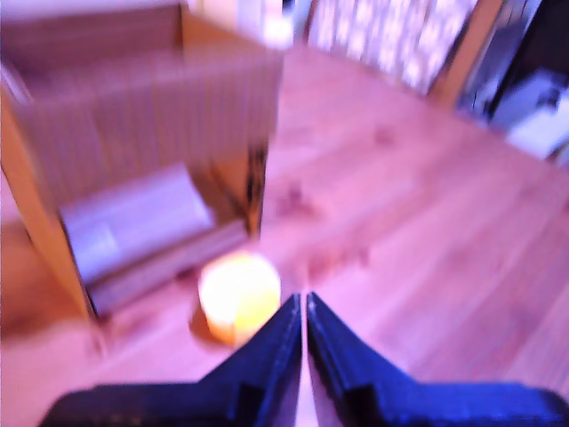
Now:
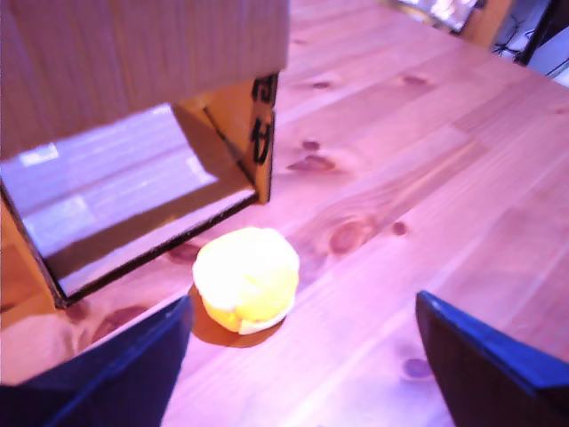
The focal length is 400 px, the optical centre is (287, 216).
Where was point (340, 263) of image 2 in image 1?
[314, 287]
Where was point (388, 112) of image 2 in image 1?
[359, 167]
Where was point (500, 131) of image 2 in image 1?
[452, 183]
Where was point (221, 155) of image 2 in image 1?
[221, 202]
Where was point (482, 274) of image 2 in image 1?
[426, 299]
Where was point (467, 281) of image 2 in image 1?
[414, 305]
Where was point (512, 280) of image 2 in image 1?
[450, 305]
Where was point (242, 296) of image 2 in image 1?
[235, 311]
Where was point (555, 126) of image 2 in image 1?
[499, 180]
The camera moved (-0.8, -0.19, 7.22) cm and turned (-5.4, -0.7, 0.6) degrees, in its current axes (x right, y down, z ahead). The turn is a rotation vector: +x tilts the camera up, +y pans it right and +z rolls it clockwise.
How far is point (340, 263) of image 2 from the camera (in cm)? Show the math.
Same point in image 1: (314, 287)
Lens distortion: small
With the camera's turn undone = (314, 287) rotated by (5.4, 0.7, -0.6) degrees = (319, 248)
Disparity in x = 319 − 340 = -21 px
Pixels from centre = 319 − 287 = 32 px
Depth = (focal length × move right − pixels from centre × move ahead) / disparity = (400 × (-0.8) − 32 × 7.22) / (-21) = (-320 − 231.04) / (-21) = -551.04 / (-21) = 26.2 cm
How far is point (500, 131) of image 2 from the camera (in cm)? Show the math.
Same point in image 1: (452, 183)
Lens distortion: small
With the camera's turn undone = (452, 183) rotated by (5.4, 0.7, -0.6) degrees = (459, 143)
Disparity in x = 459 − 500 = -41 px
Pixels from centre = 459 − 287 = 172 px
Depth = (focal length × move right − pixels from centre × move ahead) / disparity = (400 × (-0.8) − 172 × 7.22) / (-41) = (-320 − 1241.84) / (-41) = -1561.84 / (-41) = 38.1 cm
